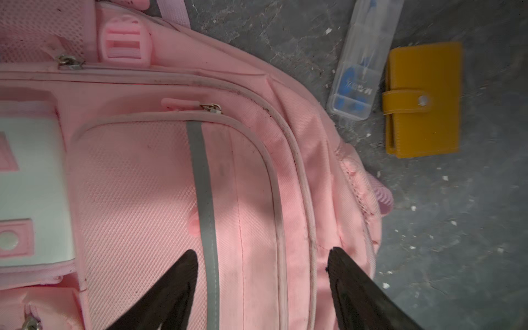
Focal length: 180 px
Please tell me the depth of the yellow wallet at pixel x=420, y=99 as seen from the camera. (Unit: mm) Roughly 189 mm
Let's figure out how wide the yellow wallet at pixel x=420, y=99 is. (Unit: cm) Roughly 8.2 cm
